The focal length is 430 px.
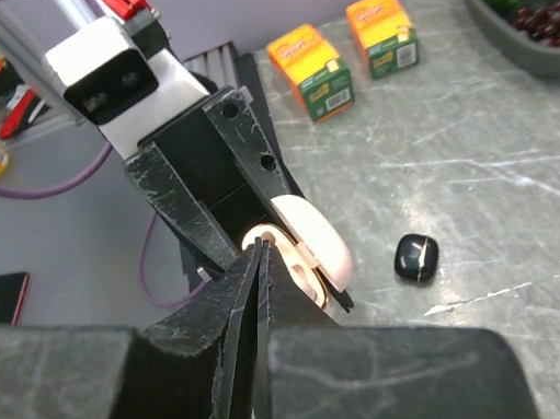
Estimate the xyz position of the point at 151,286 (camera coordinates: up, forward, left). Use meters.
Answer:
(-0.101, 0.568, 0.169)

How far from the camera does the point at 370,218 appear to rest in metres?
0.53

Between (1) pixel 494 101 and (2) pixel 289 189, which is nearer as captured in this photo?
(2) pixel 289 189

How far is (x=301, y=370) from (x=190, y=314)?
0.06m

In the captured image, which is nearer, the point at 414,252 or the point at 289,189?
the point at 289,189

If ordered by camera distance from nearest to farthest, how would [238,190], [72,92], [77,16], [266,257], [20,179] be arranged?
[266,257] < [72,92] < [238,190] < [77,16] < [20,179]

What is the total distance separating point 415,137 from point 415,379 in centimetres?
56.9

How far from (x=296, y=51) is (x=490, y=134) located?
282 millimetres

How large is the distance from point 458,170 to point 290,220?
15.80 inches

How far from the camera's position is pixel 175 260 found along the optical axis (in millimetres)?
576

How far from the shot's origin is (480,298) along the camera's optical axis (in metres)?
0.45

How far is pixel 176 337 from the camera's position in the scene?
7.1 centimetres

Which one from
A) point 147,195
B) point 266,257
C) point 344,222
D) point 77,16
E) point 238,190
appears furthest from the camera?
point 344,222

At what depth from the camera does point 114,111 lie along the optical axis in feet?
0.73

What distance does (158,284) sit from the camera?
1.859 feet

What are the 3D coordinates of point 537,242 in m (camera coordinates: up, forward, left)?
(-0.035, 0.459, -0.275)

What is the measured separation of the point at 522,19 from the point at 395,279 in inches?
14.97

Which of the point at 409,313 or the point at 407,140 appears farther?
the point at 407,140

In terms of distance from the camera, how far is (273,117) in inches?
25.80

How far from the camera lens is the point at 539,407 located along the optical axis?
15.41 inches

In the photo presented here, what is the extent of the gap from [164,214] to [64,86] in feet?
0.24

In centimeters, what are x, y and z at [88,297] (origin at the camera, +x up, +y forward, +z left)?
(-12.1, 59.0, 26.4)

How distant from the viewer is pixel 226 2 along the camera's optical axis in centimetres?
70.0
